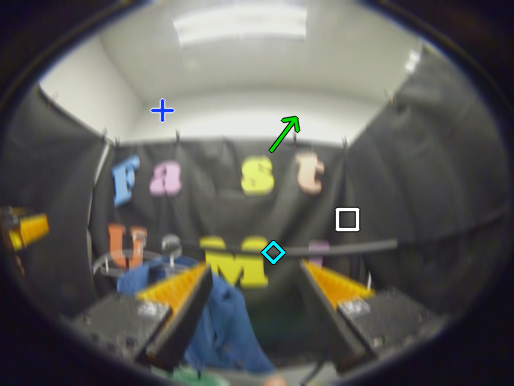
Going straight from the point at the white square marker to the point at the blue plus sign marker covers 2.45 meters.
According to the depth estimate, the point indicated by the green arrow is 1.81 meters from the camera.
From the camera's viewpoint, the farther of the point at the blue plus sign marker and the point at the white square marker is the point at the blue plus sign marker.
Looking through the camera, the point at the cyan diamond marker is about 0.28 meters away.
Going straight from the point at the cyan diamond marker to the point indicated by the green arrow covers 1.95 meters.
